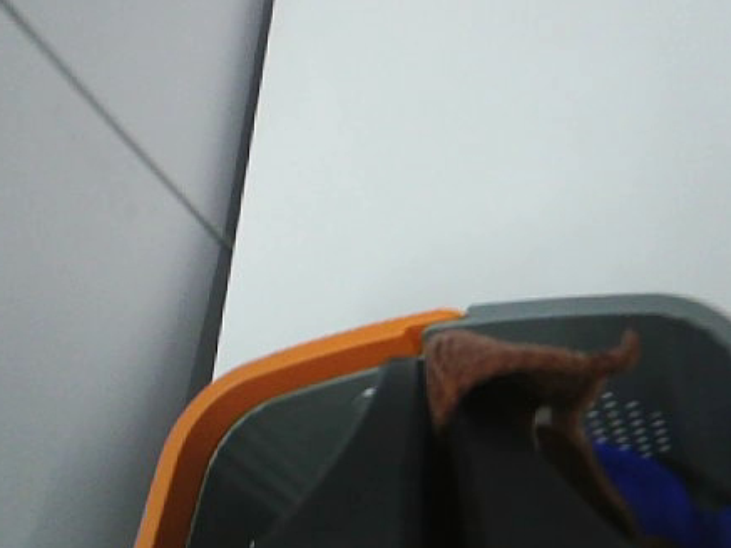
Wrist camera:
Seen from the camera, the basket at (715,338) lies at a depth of 30.8 cm.
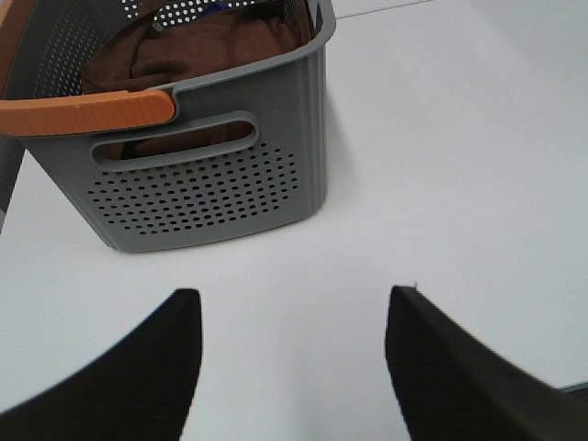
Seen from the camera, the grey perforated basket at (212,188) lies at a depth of 37.6 cm.
